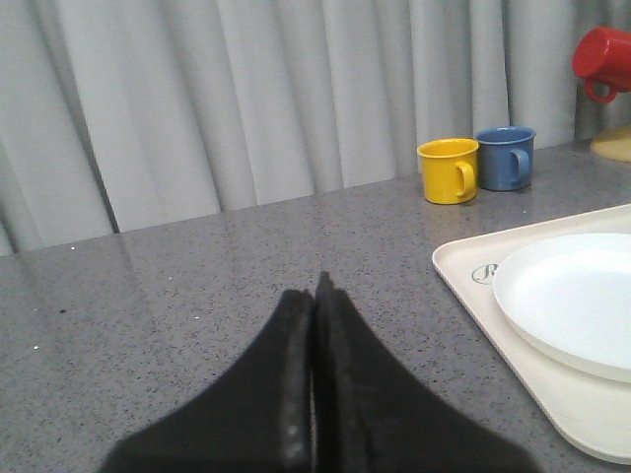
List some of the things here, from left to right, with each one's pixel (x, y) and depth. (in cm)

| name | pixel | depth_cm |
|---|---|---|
| yellow mug | [449, 166] | 60.7 |
| blue mug | [505, 154] | 61.7 |
| white plate | [569, 297] | 40.6 |
| beige tray | [593, 413] | 29.9 |
| red mug | [603, 54] | 62.1 |

